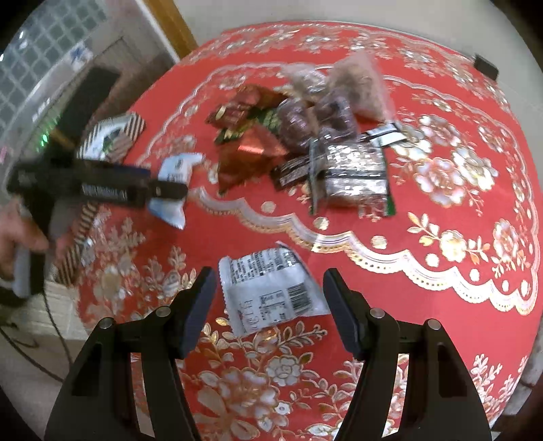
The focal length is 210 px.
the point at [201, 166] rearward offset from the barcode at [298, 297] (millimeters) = 96
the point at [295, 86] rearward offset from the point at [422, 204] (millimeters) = 48
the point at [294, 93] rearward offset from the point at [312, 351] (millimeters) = 105
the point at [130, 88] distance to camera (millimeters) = 491
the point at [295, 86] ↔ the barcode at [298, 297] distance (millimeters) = 207
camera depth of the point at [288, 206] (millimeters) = 177
